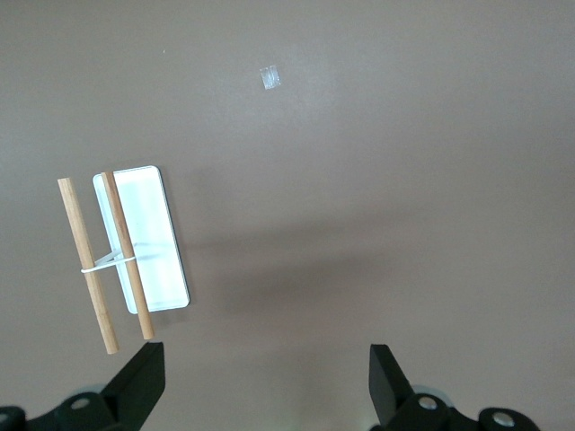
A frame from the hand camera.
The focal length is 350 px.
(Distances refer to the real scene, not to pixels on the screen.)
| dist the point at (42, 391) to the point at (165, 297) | 308 mm. |
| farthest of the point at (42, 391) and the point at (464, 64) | The point at (42, 391). |
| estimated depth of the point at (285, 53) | 512 mm. |
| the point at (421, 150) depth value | 535 mm. |
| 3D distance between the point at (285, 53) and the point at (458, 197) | 348 mm. |
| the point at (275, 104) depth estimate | 526 mm. |
